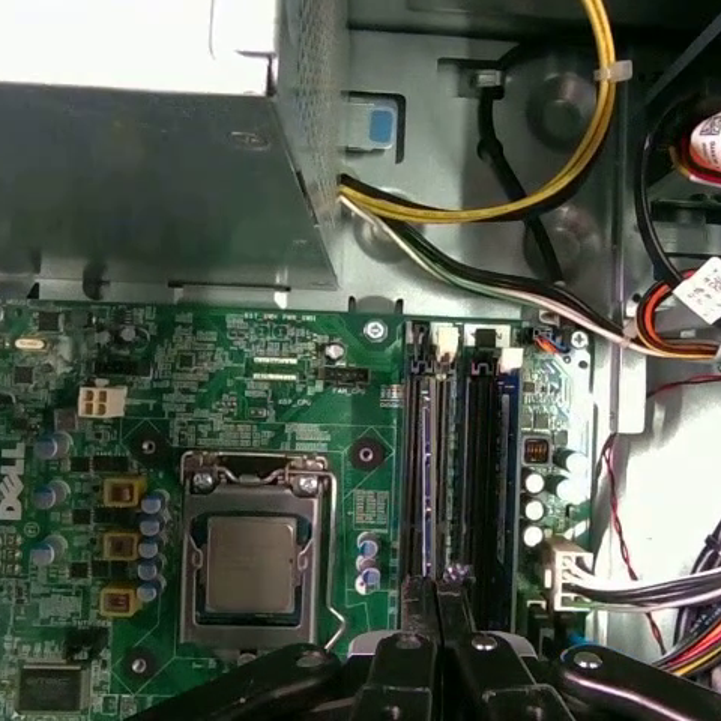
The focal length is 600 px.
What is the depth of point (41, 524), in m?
0.204
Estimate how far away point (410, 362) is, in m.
0.208
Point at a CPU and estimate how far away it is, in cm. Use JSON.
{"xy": [250, 562], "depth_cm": 20.1}
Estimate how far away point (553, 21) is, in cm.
21.3
